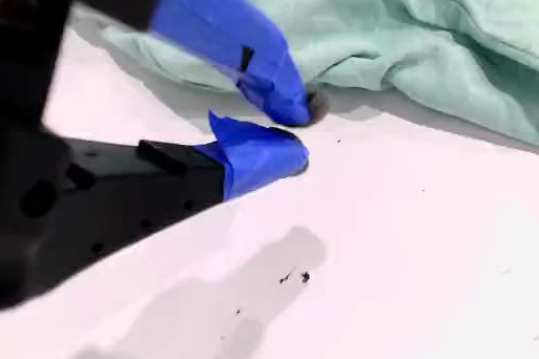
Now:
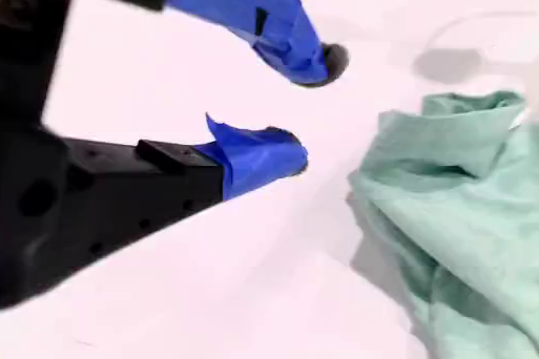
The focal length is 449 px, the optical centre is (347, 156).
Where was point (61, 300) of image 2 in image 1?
out of view
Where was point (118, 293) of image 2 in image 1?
out of view
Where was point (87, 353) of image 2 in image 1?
out of view
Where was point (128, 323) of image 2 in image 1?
out of view
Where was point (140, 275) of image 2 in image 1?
out of view
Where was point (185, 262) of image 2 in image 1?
out of view
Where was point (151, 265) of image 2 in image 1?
out of view
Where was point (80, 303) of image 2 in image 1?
out of view
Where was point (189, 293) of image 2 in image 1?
out of view
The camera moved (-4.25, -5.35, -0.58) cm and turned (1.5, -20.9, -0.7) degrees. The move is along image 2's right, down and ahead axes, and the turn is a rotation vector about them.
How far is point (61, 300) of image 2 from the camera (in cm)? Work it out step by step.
In image 1: out of view, so can't triangulate
Estimated depth ≈ 28.4 cm
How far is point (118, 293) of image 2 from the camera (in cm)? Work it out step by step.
In image 1: out of view, so can't triangulate
Estimated depth ≈ 27.4 cm
